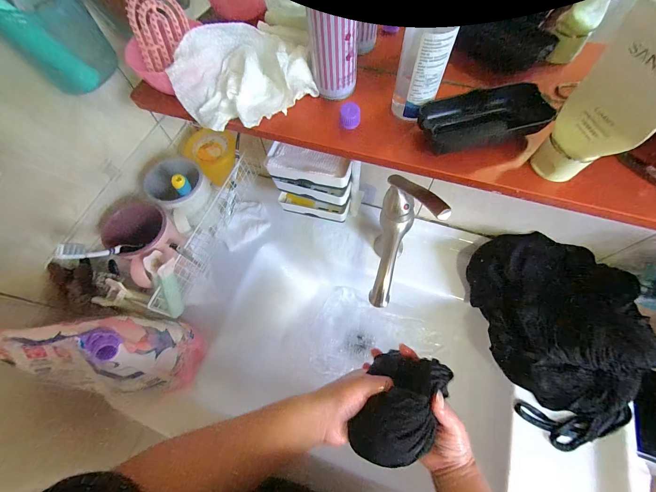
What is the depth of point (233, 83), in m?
0.266
